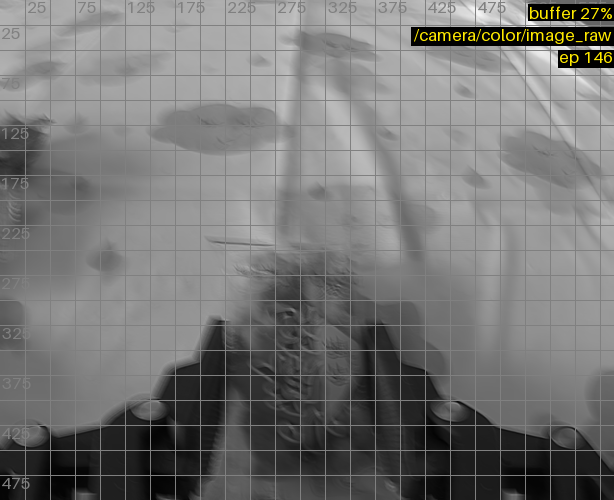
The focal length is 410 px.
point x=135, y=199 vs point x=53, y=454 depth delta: 106 millimeters
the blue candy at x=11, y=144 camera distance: 155 millimeters
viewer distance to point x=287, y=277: 122 millimeters
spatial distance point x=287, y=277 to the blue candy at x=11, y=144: 153 millimeters
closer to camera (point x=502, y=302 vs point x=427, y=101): point x=502, y=302
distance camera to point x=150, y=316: 136 millimeters
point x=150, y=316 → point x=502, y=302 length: 132 millimeters
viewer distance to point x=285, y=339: 110 millimeters
